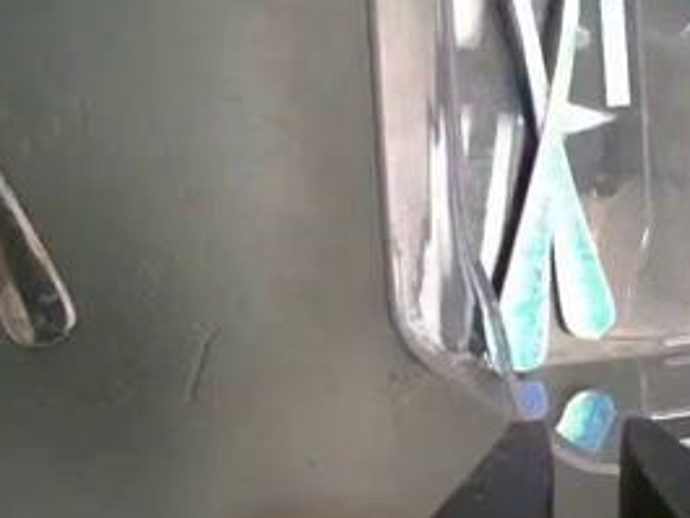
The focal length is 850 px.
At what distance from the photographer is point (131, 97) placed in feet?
0.87

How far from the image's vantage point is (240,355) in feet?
0.89

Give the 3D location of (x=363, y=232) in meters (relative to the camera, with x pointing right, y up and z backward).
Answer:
(0.007, 0.008, -0.280)

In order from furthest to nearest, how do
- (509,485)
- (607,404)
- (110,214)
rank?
(607,404), (110,214), (509,485)

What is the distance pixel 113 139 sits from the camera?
0.26m

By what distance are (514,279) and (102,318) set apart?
13.2cm

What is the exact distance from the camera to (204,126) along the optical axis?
270 millimetres

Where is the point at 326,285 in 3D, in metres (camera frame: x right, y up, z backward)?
(-0.005, -0.009, -0.277)

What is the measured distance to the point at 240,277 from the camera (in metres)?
0.27

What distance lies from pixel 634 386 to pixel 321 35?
165mm

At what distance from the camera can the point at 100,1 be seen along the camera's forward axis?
0.866 feet

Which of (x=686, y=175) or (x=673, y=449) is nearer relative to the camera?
(x=673, y=449)

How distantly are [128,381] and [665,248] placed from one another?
0.19 meters

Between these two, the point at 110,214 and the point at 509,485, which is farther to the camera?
the point at 110,214

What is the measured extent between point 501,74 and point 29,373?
175mm

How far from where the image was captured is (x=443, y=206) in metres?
0.29

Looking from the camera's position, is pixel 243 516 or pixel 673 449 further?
pixel 243 516

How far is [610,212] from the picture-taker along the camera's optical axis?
0.981 feet

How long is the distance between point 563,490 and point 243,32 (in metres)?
0.19

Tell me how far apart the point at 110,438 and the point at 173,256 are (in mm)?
57

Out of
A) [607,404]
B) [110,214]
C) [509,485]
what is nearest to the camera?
[509,485]

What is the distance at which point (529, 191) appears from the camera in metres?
0.29

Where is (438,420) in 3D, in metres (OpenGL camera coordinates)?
(0.032, -0.055, -0.284)
